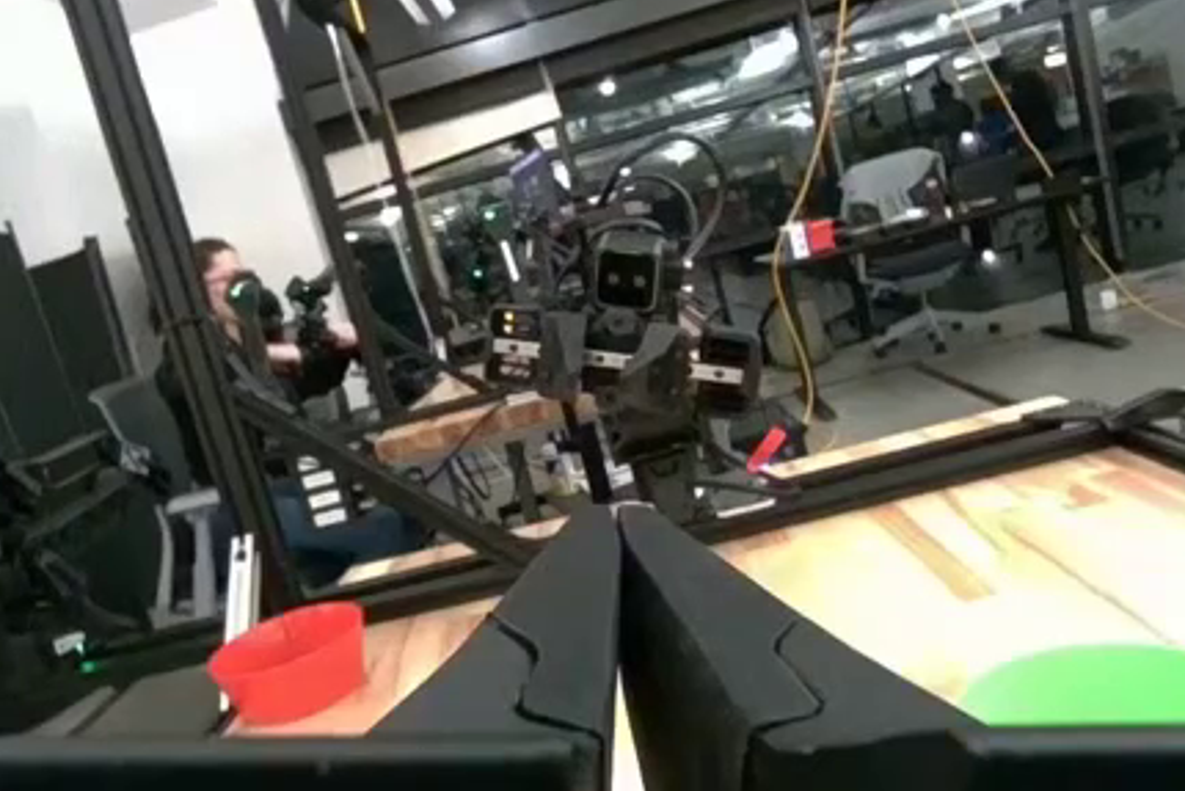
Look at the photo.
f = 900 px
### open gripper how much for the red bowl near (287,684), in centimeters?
approx. 10.1 cm

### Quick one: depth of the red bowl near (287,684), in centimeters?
approx. 63.5 cm

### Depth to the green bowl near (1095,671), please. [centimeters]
approx. 38.5 cm

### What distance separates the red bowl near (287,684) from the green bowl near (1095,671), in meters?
approx. 0.495 m

